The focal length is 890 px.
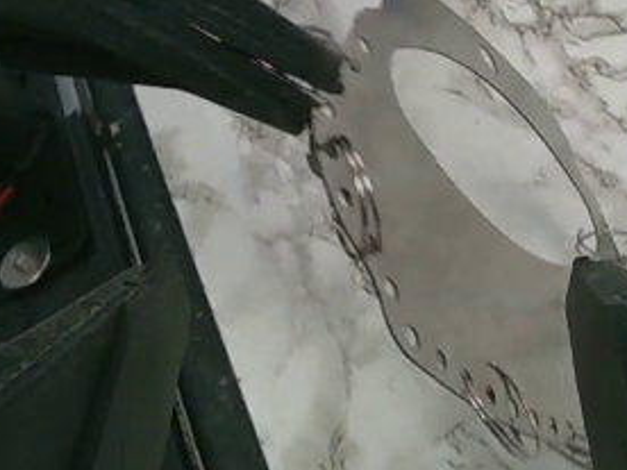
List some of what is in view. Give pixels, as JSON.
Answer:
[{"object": "keys", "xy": [457, 300]}]

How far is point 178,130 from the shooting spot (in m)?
0.48

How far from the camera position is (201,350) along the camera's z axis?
397 millimetres

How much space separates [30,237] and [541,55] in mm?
271

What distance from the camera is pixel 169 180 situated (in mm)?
461

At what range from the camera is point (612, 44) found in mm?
379

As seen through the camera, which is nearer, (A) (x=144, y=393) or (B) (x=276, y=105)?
(A) (x=144, y=393)

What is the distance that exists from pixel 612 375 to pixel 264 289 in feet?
0.93

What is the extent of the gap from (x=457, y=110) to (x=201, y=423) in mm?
175

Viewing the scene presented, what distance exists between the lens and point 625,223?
0.33m

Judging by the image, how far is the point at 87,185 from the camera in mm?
479

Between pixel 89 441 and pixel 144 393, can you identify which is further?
pixel 144 393

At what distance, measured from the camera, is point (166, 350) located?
5.70 inches

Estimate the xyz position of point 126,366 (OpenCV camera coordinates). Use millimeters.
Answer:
(-25, 17, 124)

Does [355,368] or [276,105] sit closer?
[276,105]

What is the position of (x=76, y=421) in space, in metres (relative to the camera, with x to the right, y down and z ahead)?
(-0.027, 0.021, 0.108)

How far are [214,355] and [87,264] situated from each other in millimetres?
97

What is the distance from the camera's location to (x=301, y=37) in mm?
156
